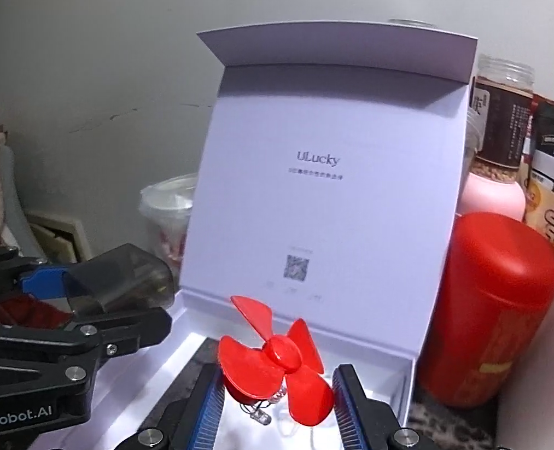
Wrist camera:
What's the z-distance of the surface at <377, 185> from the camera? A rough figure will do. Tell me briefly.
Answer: Roughly 10 in from the viewpoint.
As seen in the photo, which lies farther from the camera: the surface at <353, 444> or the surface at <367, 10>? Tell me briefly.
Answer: The surface at <367, 10> lies farther out.
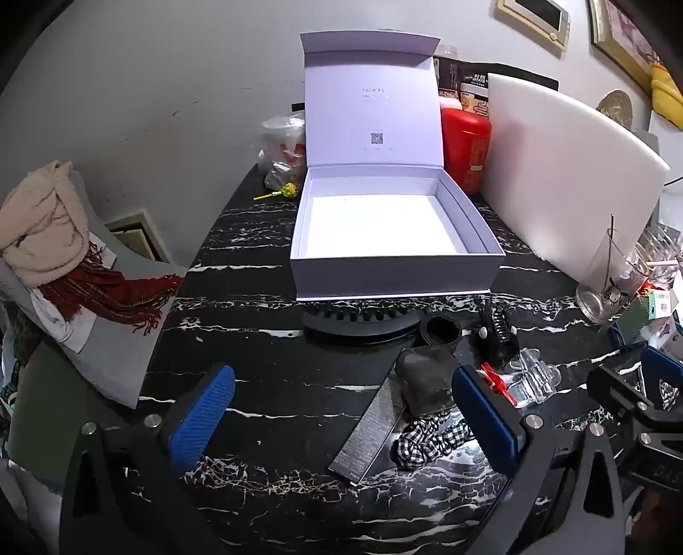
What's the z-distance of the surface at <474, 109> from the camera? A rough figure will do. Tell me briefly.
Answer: Roughly 15 in from the viewpoint.
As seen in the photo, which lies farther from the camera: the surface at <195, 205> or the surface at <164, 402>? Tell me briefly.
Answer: The surface at <195, 205> lies farther out.
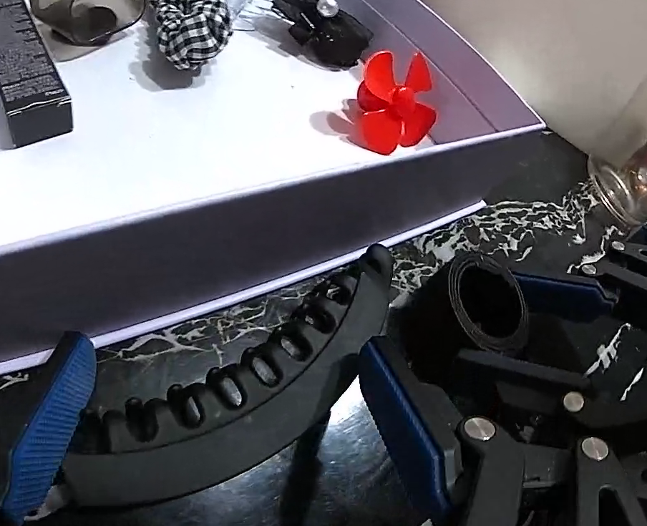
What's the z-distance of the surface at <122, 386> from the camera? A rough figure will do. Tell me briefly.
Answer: Roughly 4 in from the viewpoint.
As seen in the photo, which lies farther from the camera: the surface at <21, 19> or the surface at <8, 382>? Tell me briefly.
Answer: The surface at <21, 19> lies farther out.
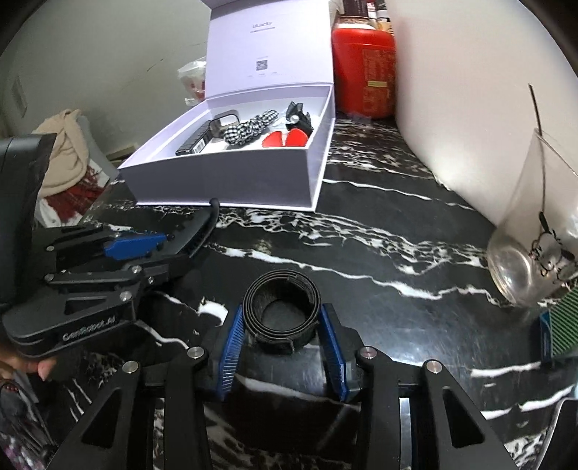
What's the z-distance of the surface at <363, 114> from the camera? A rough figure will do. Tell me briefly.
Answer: Roughly 12 in from the viewpoint.
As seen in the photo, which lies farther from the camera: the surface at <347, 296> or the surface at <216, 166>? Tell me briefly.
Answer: The surface at <216, 166> lies farther out.
